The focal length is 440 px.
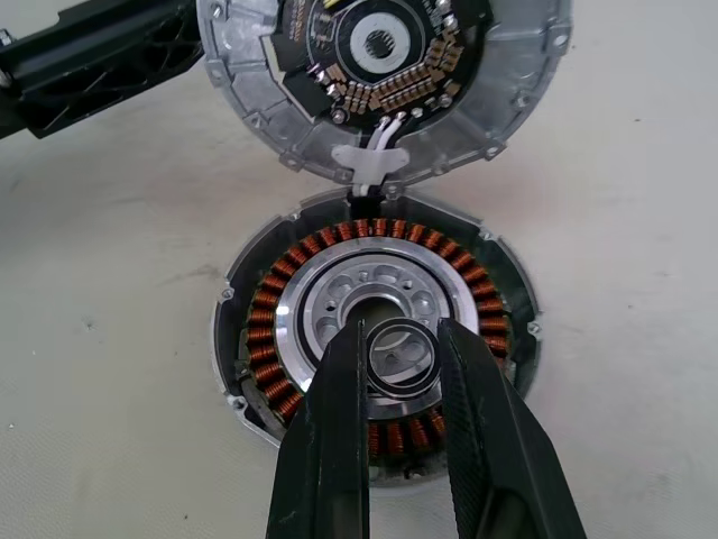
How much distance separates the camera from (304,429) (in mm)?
67

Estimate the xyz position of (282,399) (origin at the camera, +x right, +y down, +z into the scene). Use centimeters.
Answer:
(-1.9, 3.6, 12.1)

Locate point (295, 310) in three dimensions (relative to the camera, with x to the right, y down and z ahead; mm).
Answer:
(-17, 12, 134)

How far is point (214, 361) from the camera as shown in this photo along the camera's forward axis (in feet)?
0.388

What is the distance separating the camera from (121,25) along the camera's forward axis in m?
0.125

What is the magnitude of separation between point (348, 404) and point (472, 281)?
7.9cm

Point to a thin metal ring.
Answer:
(402, 389)

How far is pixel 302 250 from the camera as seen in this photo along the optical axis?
146mm

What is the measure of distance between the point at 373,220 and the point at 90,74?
0.095 meters

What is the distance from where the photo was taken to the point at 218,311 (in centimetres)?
12.8

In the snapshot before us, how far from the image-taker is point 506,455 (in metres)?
0.062

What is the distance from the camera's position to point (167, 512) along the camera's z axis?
0.120 metres

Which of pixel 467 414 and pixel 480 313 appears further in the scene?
pixel 480 313

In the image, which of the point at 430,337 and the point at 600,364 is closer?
the point at 430,337

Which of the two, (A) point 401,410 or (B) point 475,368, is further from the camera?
(A) point 401,410

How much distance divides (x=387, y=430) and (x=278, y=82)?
0.328ft

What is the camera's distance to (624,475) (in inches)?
4.75

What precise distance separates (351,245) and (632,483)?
105mm
